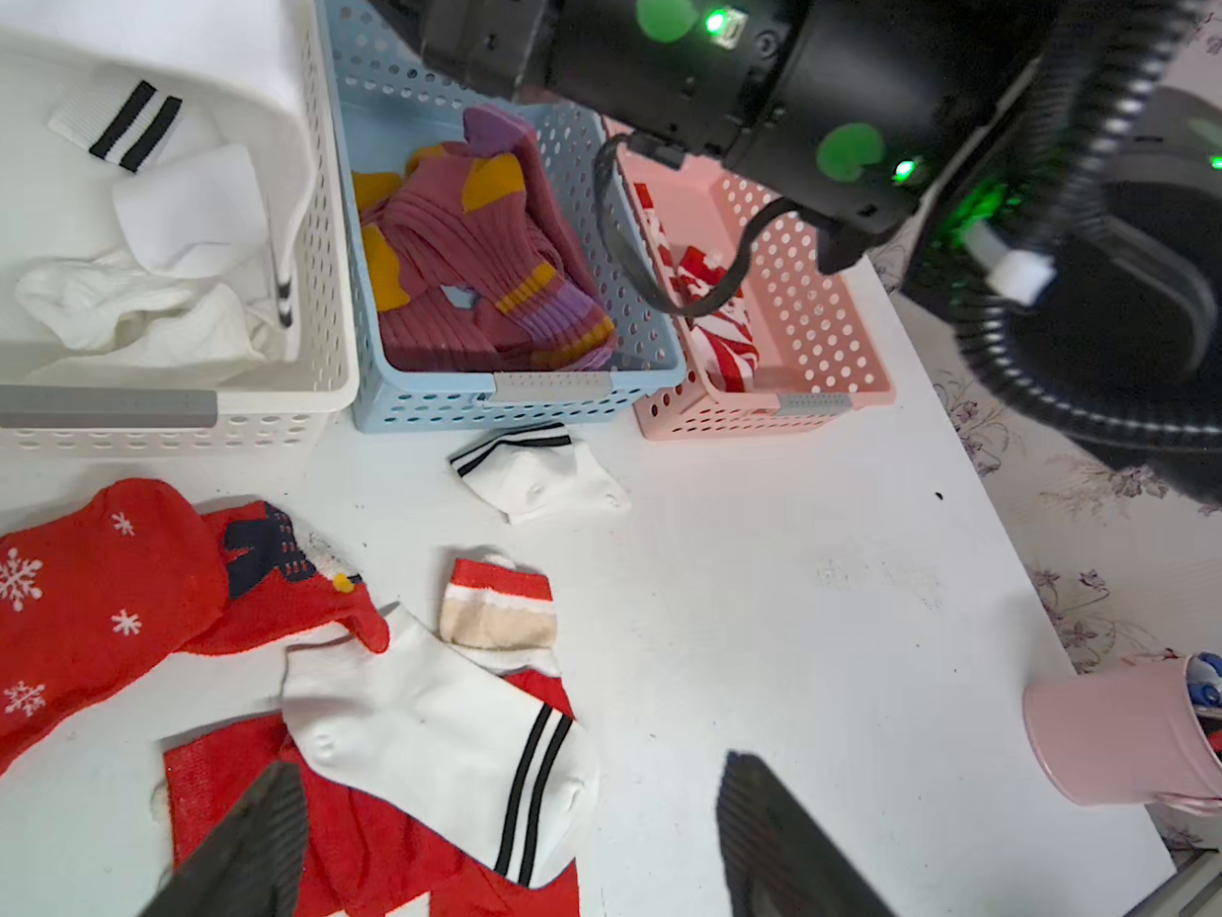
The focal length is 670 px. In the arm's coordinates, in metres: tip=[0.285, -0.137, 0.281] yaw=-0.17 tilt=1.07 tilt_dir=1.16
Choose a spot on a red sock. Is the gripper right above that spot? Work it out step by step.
Red sock: at (372, 869)
Going straight down, the gripper lands at: (275, 833)
Offset right in the image ~ 0.044 m
Offset up in the image ~ -0.013 m
Image right, in the arm's axes = (cos(yaw), sin(yaw)) = (cos(-0.17), sin(-0.17)) = (0.986, -0.169)
Image up, in the arm's axes = (-sin(yaw), cos(yaw)) = (0.169, 0.986)
Move = offset right * image right + offset up * image up = 0.044 * (0.986, -0.169) + (-0.013) * (0.169, 0.986) = (0.041, -0.020) m
New position = tip + move = (0.285, -0.137) + (0.041, -0.020) = (0.326, -0.157) m
Distance to move = sqrt(0.041**2 + (-0.020)**2) = 0.046 m
Lined up (within 0.02 m)? 0.046 >= 0.02, so no
